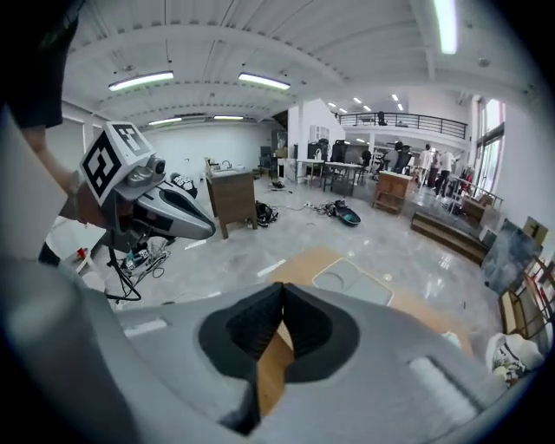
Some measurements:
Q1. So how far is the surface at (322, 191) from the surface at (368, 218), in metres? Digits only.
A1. 1.70

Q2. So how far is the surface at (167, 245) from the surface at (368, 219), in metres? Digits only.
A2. 3.10

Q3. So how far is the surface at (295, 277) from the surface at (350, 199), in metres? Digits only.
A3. 3.03

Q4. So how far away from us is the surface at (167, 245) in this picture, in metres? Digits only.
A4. 1.42

